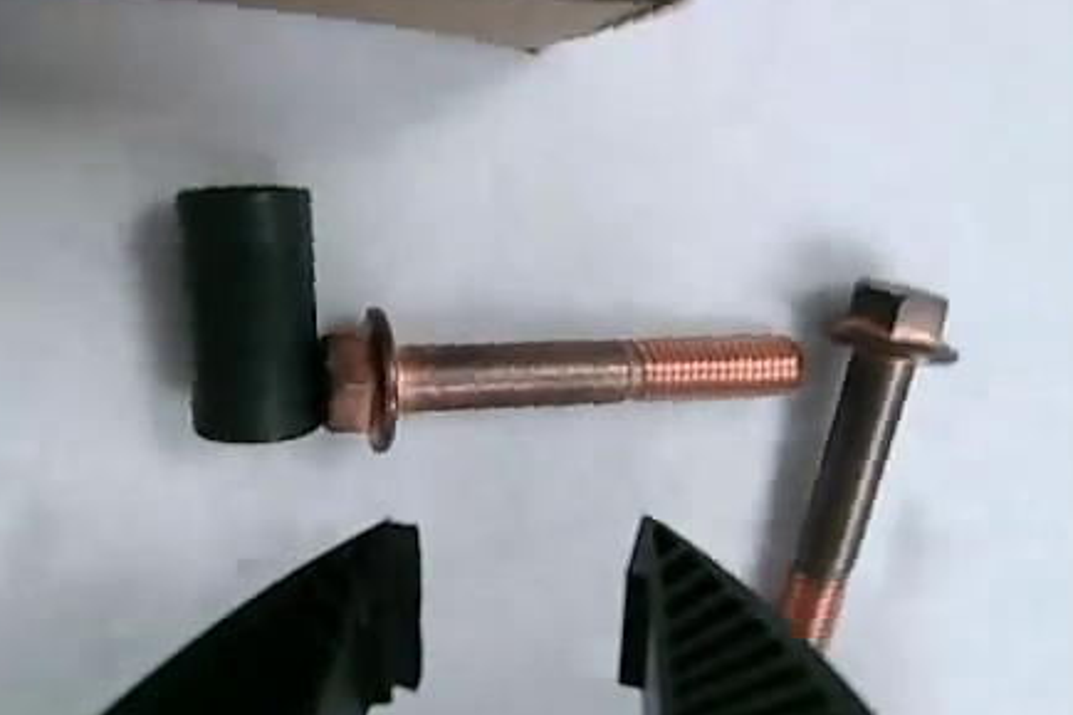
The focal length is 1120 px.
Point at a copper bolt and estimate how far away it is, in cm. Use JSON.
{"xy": [384, 382], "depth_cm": 15.7}
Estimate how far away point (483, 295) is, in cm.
17.0
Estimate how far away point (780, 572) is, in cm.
19.3
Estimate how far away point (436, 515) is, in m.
0.179
